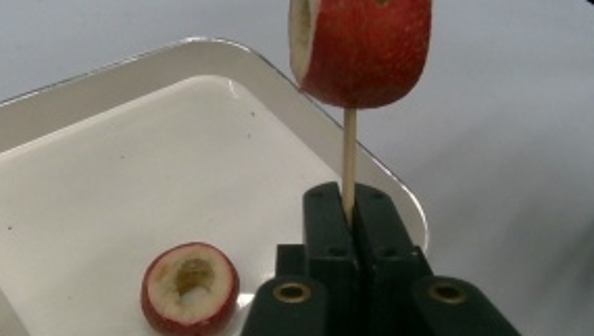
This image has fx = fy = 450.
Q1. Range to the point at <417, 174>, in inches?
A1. 8.9 in

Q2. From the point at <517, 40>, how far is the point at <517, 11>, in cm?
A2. 4.4 cm

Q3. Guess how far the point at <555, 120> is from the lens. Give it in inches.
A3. 11.0 in

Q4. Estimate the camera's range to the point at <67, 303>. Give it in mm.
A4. 149 mm

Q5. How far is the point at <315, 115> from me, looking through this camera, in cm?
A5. 21.1 cm

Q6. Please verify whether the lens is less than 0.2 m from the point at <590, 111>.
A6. No

